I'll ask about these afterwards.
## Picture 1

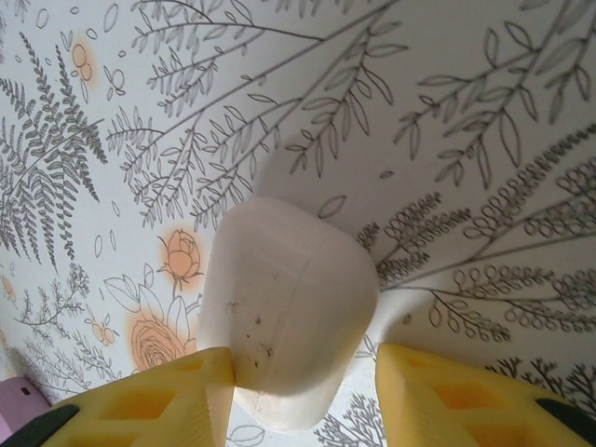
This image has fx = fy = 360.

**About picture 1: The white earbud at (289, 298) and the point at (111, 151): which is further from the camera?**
That's the point at (111, 151).

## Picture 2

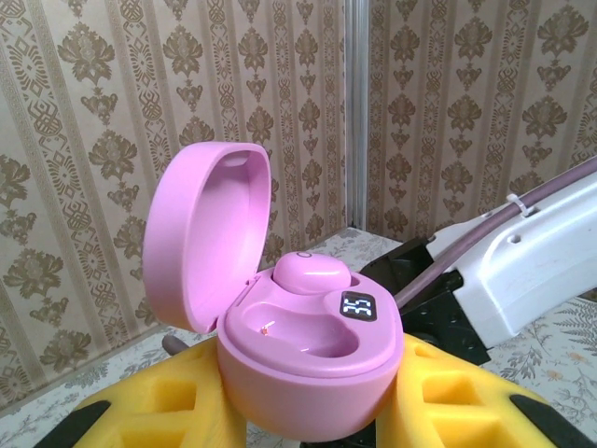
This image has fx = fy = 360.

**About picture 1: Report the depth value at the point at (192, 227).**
Maybe 4.8 inches.

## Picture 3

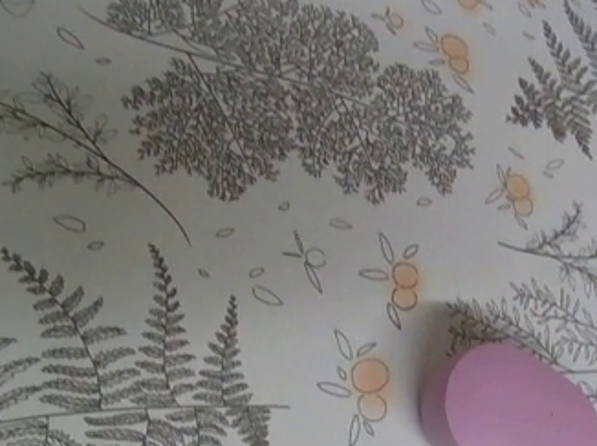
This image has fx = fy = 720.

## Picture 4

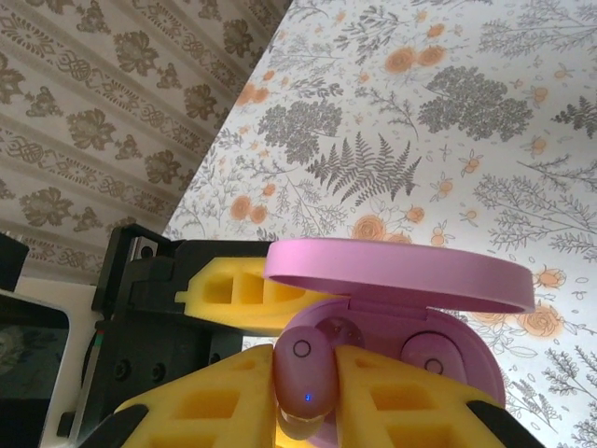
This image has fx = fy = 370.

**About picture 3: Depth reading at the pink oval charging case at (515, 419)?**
8.1 inches from the camera.

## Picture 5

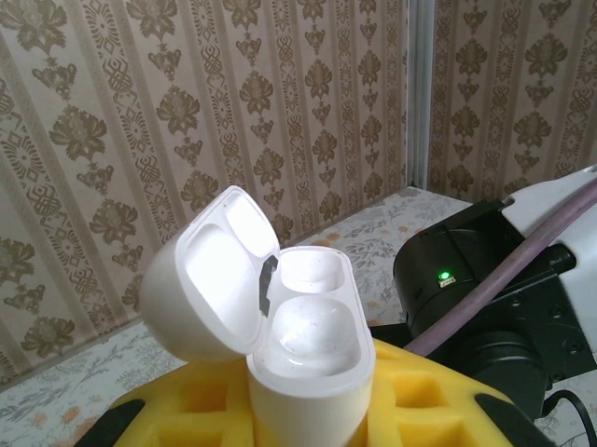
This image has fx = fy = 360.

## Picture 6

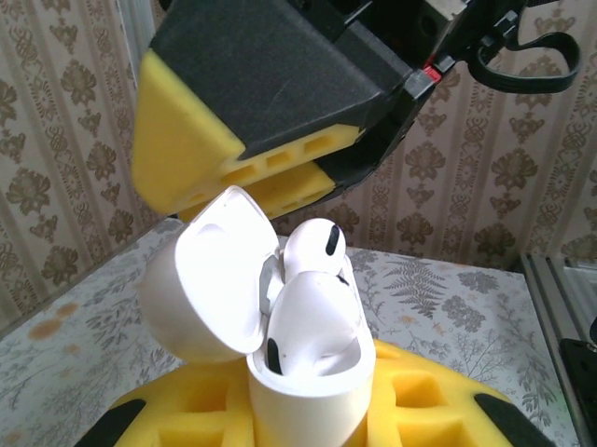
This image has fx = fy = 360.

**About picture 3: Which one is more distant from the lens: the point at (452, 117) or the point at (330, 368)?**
The point at (452, 117).

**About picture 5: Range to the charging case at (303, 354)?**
Close to 2.4 inches.

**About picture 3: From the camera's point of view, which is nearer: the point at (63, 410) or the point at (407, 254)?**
The point at (63, 410), I think.

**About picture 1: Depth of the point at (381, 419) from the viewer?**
About 3.9 inches from the camera.

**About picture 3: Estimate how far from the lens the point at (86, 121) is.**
Looks like 9.0 inches.

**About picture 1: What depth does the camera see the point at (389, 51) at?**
About 3.0 inches from the camera.

